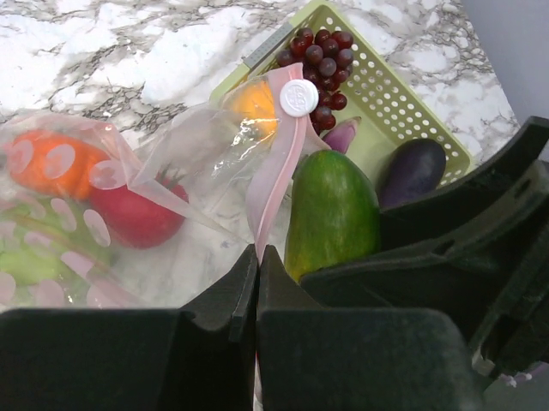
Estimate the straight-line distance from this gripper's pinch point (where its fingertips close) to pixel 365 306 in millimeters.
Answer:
58

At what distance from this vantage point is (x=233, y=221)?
402 millimetres

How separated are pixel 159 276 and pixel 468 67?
61.7cm

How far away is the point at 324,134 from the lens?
0.44 metres

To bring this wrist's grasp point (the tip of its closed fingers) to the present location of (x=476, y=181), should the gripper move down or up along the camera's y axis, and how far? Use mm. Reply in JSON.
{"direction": "up", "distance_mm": 34}

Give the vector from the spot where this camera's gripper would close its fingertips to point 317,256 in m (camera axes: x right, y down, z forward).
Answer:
(0.028, 0.006, 0.028)

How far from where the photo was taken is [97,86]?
1.222 ft

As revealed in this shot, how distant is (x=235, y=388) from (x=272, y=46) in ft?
1.20

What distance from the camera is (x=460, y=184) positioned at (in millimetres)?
184

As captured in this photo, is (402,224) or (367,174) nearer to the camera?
(402,224)

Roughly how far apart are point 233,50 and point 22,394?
0.47 m

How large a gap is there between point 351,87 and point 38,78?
0.38 m

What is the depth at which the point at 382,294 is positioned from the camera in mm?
151

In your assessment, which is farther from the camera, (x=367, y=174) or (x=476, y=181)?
(x=367, y=174)

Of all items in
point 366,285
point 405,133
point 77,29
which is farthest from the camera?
point 405,133

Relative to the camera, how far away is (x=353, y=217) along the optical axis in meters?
0.18

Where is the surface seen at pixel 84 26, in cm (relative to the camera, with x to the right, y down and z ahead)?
(-21.9, -20.8, 37.7)

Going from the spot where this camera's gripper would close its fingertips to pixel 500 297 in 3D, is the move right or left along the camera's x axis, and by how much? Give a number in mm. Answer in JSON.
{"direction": "right", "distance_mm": 81}

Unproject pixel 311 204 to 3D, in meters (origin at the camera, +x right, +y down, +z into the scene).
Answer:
(0.018, -0.003, 0.181)

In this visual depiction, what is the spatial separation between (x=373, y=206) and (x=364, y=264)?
0.153 ft

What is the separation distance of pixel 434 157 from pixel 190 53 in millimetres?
334

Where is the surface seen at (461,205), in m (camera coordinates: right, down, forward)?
(0.103, -0.003, 0.187)

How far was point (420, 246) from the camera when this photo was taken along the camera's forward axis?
5.47 inches

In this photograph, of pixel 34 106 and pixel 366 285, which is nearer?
pixel 366 285

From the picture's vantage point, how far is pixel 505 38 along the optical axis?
598 mm

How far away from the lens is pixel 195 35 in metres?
0.42

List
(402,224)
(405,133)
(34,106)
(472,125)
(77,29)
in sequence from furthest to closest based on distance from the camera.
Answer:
(472,125)
(405,133)
(77,29)
(34,106)
(402,224)
